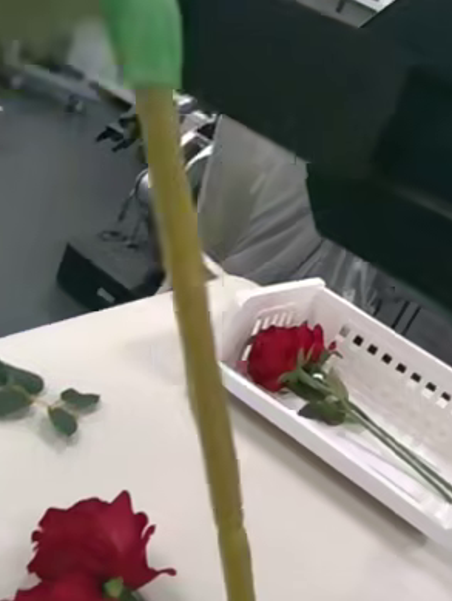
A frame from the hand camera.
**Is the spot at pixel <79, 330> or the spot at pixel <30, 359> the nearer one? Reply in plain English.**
I'd say the spot at pixel <30, 359>.

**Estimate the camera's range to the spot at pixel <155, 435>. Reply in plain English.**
Depth: 23.7 in.

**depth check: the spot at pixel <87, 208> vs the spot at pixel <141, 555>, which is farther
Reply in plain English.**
Looks like the spot at pixel <87, 208>.

